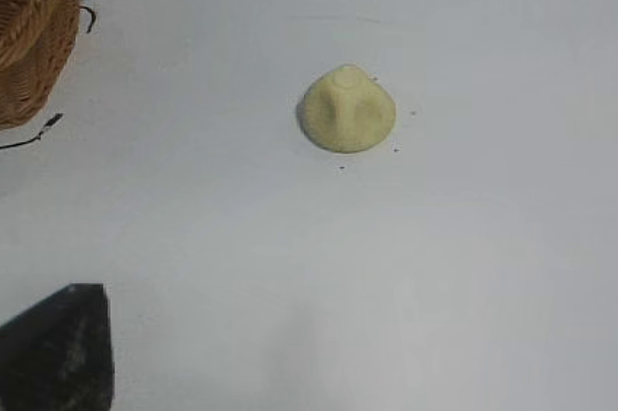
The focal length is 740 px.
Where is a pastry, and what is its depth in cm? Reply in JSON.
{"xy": [348, 106], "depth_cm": 45.8}
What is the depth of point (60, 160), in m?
0.479
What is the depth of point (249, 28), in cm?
56.4
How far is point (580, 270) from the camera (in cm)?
41.4
